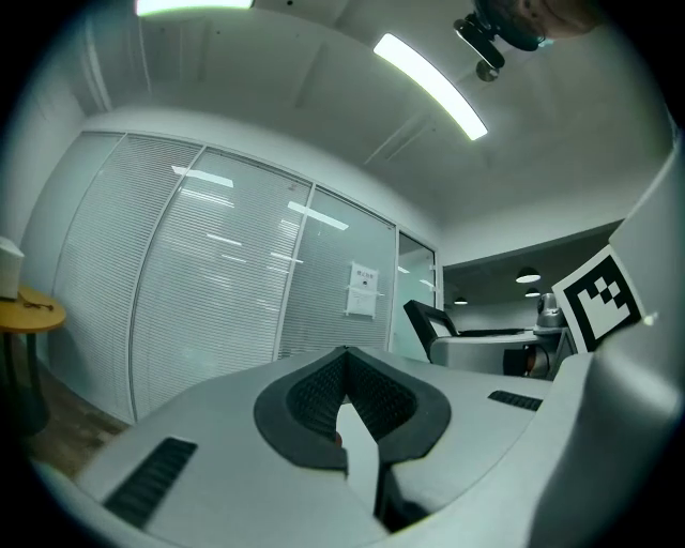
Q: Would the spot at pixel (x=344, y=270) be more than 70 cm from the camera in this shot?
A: yes
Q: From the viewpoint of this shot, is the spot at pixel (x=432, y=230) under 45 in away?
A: no
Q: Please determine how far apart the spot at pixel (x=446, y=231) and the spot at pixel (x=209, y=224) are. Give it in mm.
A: about 3251 mm
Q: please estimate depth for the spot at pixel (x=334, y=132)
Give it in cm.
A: about 183.4 cm
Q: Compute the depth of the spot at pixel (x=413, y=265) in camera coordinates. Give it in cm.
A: about 212.7 cm
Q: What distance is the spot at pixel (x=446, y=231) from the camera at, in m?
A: about 2.513 m
